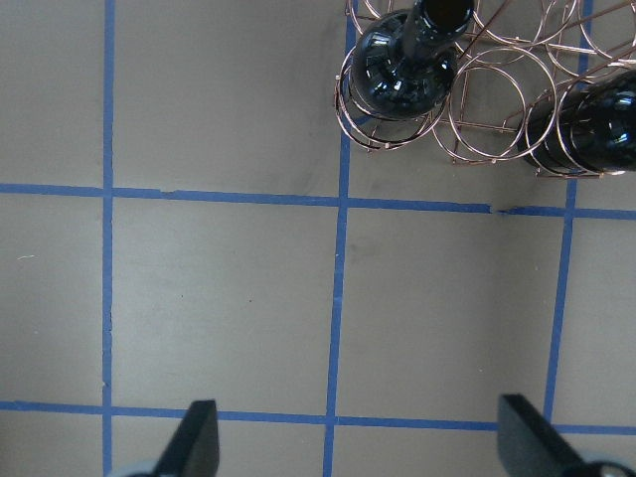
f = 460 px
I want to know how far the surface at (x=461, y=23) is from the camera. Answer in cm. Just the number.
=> 21.6
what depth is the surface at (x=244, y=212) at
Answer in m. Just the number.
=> 0.479
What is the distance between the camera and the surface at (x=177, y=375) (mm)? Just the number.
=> 498
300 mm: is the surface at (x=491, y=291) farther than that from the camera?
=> yep
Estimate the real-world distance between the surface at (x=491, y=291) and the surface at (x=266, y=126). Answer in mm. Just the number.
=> 293
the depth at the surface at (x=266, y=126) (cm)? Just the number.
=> 46.9
